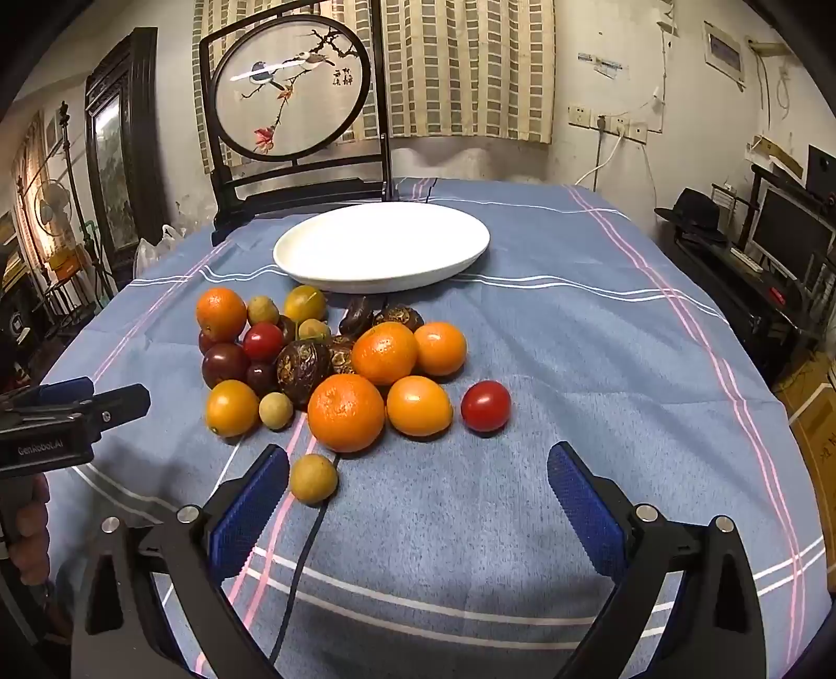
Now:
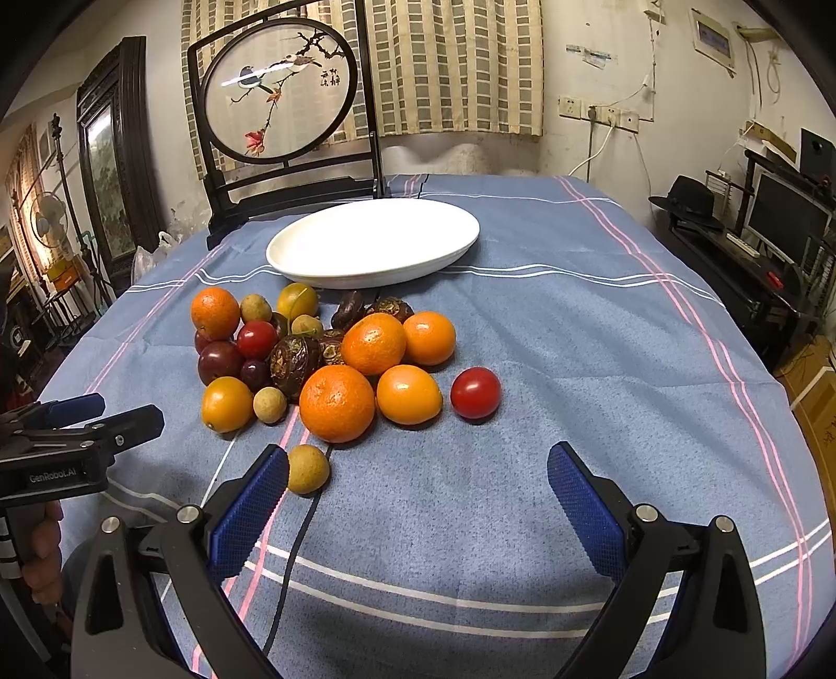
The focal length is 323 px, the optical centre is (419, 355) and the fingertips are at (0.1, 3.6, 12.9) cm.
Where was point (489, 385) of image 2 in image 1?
[500, 399]
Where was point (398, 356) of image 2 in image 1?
[409, 366]
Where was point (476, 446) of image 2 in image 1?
[486, 460]
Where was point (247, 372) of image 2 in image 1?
[253, 375]
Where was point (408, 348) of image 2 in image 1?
[419, 359]
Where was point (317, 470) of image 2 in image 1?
[325, 480]
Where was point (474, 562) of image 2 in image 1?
[482, 575]
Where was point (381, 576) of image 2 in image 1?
[389, 588]
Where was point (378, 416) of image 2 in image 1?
[387, 426]
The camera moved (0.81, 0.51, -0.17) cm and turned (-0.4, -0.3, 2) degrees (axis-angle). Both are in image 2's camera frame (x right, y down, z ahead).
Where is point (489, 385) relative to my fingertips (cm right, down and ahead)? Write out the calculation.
In image 1: (500, 399)
Lens distortion: too large to triangulate
Estimated depth ≈ 18.2 cm
Right of the camera = (x − centre x) × depth ÷ focal length = (489 − 419) × 18.2 ÷ 323 = 3.9 cm
Down from the camera = (y − centre y) × depth ÷ focal length = (385 − 355) × 18.2 ÷ 323 = 1.7 cm
Offset = (right, down, depth) − fingertips = (3.9, 1.7, 18.2) − (0.1, 3.6, 12.9) = (3.8, -1.9, 5.3) cm
If I closed now, would that point be between the fingertips? no
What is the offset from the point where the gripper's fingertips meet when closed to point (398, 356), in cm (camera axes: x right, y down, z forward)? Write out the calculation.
In image 1: (409, 366)
Lens distortion: small
Without the rotation = (409, 366) rotated by (0.4, 0.3, -2) degrees = (411, 364)
Parallax in x = 411 − 398 = 13 px
Pixels from centre = 411 − 419 = -8 px
Depth = (focal length × move right − pixels from centre × move ahead) ÷ parallax = (323 × 0.81 − (-8) × (-0.17)) ÷ 13 = (261.63 − 1.36) ÷ 13 = 260.27 ÷ 13 = 20.0 cm
Right of the camera = (x − centre x) × depth ÷ focal length = (398 − 419) × 20.0 ÷ 323 = -1.3 cm
Down from the camera = (y − centre y) × depth ÷ focal length = (356 − 355) × 20.0 ÷ 323 = 0.1 cm
Offset = (right, down, depth) − fingertips = (-1.3, 0.1, 20.0) − (0.1, 3.6, 12.9) = (-1.4, -3.5, 7.1) cm
If I closed now, would that point be between the fingertips? no
